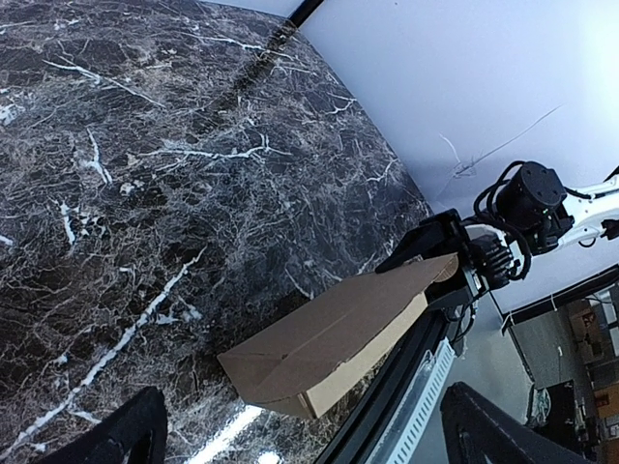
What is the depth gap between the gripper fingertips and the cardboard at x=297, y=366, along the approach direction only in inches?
3.2 inches
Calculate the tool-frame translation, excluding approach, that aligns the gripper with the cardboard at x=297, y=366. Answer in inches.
left by 0.2 inches, down by 2.7 inches
